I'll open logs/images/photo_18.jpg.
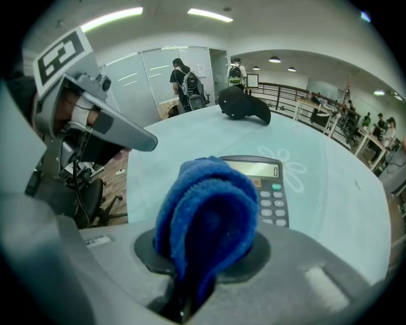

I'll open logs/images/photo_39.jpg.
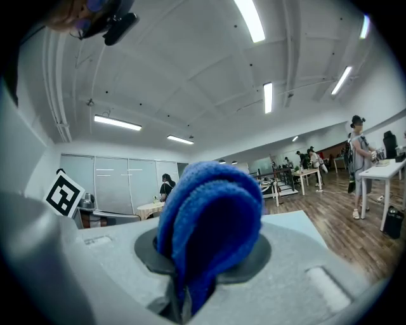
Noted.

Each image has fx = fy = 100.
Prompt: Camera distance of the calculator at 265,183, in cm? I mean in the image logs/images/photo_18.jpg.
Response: 12.6

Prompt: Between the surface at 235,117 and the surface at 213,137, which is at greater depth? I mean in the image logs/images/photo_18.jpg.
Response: surface at 235,117

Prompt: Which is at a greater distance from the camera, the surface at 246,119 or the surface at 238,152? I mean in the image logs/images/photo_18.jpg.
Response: surface at 246,119

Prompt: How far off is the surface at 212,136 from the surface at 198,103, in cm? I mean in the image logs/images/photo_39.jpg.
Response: 201.2

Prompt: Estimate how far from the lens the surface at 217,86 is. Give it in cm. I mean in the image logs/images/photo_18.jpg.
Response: 344.6

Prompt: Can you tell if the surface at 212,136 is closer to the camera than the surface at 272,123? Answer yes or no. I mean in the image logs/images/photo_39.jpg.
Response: no

